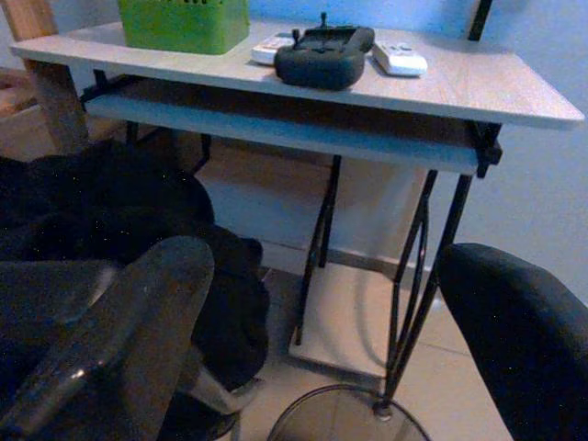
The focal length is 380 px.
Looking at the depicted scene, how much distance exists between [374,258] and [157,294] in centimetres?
99.1

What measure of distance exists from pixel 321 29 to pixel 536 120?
0.901ft

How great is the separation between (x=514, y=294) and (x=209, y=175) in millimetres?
854

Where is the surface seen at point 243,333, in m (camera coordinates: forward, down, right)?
(0.428, 0.131, -0.062)

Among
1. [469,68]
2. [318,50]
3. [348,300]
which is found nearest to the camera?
[318,50]

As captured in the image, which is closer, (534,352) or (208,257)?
(534,352)

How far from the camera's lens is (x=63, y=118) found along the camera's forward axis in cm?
50.8

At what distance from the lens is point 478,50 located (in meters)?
0.58

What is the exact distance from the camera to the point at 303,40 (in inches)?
17.27

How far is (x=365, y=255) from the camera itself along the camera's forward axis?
1028mm

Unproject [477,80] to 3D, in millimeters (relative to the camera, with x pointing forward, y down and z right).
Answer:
(442, -167, 215)

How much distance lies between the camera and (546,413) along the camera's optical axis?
61mm

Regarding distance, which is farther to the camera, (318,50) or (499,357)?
(318,50)

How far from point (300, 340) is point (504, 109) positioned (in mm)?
655

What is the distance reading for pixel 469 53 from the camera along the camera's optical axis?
561 mm

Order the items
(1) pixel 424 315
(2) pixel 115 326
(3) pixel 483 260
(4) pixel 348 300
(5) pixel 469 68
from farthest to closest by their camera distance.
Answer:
(4) pixel 348 300
(1) pixel 424 315
(5) pixel 469 68
(3) pixel 483 260
(2) pixel 115 326

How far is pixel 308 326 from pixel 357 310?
0.14 m

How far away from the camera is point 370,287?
3.278 feet

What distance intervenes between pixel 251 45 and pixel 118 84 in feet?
0.65

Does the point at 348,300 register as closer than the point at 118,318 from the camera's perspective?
No

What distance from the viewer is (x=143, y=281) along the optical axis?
70 millimetres

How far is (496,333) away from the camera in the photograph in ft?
0.24

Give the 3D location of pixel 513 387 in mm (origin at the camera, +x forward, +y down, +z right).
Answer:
(69, 31, 40)
